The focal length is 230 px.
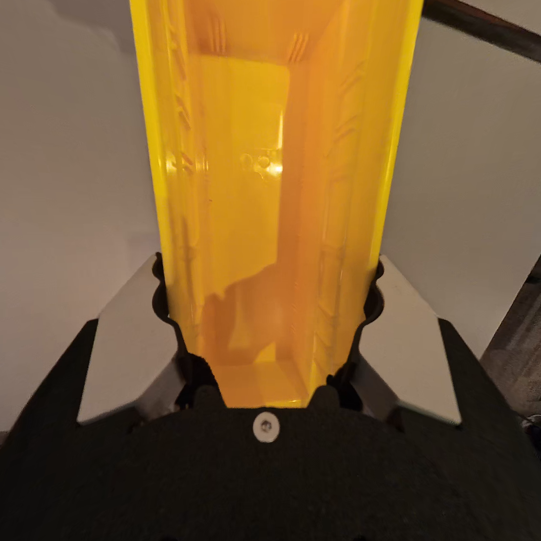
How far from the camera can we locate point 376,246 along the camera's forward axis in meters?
0.119

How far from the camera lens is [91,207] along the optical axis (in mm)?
249

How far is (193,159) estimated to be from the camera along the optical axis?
5.90 inches

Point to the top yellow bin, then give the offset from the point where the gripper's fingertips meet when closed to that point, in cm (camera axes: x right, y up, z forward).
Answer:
(263,190), offset (-0.6, 5.6, 4.8)

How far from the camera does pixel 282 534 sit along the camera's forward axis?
0.037 metres

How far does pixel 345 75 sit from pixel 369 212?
0.294 ft

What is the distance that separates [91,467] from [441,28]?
0.431 m

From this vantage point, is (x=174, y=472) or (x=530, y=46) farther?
(x=530, y=46)

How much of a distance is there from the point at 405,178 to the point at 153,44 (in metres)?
0.311

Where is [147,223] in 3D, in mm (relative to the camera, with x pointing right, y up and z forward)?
(-143, 55, 265)

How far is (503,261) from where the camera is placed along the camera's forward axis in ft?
1.273

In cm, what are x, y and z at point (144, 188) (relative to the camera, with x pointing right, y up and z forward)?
(-14.0, 9.1, 25.2)

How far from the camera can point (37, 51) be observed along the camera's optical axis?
0.199 m

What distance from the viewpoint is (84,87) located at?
21.3 cm

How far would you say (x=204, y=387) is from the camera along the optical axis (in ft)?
0.197

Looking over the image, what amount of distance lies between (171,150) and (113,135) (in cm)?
18.4

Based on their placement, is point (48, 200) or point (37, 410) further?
point (48, 200)

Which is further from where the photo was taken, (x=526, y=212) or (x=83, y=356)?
(x=526, y=212)
